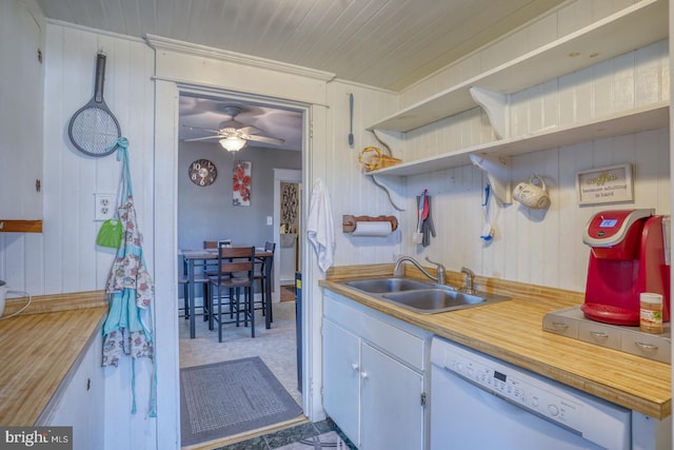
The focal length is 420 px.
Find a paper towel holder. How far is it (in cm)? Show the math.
Position in the image: (354, 219)
Endpoints: (341, 222), (397, 220)
Apparent span = √((397 - 341)² + (222 - 220)²) = 56 px
Actual span ≈ 35.9 cm
Distance = focal length · actual span / apparent span = 420 · 35.9 / 56 = 269.2 cm
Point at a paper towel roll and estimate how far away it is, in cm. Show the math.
Position in the image: (372, 229)
Endpoints: (354, 230), (390, 228)
Apparent span = √((390 - 354)² + (230 - 228)²) = 36 px
Actual span ≈ 23.2 cm
Distance = focal length · actual span / apparent span = 420 · 23.2 / 36 = 270.7 cm
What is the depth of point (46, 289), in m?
2.060
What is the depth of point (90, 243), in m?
2.139
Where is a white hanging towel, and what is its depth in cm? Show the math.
Position in the image: (321, 226)
Endpoints: (317, 178), (324, 271)
Apparent span = √((324 - 317)² + (271 - 178)²) = 93 px
Actual span ≈ 57.0 cm
Distance = focal length · actual span / apparent span = 420 · 57.0 / 93 = 257.4 cm
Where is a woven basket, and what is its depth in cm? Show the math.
Position in the image: (376, 159)
Endpoints: (358, 156), (401, 161)
Apparent span = √((401 - 358)² + (161 - 156)²) = 43 px
Actual span ≈ 28.3 cm
Distance = focal length · actual span / apparent span = 420 · 28.3 / 43 = 276.4 cm
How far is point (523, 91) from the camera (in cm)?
208.9
